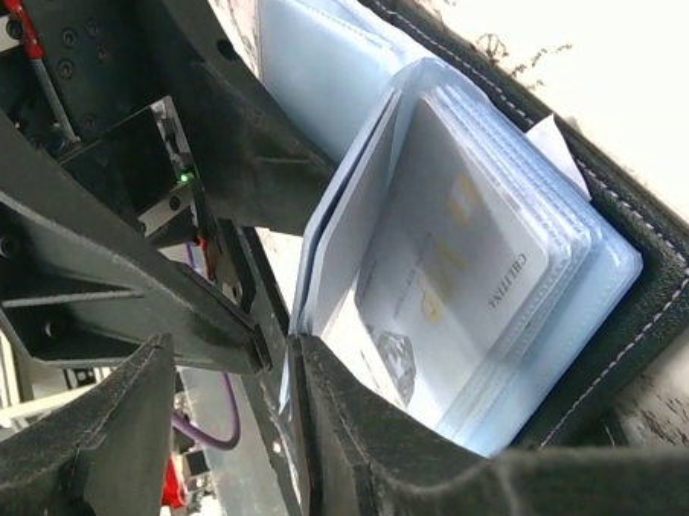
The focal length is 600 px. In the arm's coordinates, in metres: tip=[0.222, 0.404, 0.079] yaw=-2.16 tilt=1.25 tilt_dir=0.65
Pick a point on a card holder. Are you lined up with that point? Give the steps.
Card holder: pixel (679, 282)
Where the gripper would land, going straight down: (235, 345)
Gap right in the picture ≈ 0.057 m
Gap up in the picture ≈ 0.039 m
Picture right, in the arm's axes = (cos(yaw), sin(yaw)) = (cos(-2.16), sin(-2.16)) = (-0.556, -0.831)
Picture up, in the arm's axes = (-sin(yaw), cos(yaw)) = (0.831, -0.556)
Move = gap right · picture right + gap up · picture up = 0.057 · (-0.556, -0.831) + 0.039 · (0.831, -0.556) = (0.001, -0.069) m
Target = tip + move = (0.222, 0.404) + (0.001, -0.069) = (0.223, 0.335) m
Distance to move = √(0.001² + (-0.069)²) = 0.069 m
Lined up (within 0.02 m)? 0.069 ≥ 0.02, so no
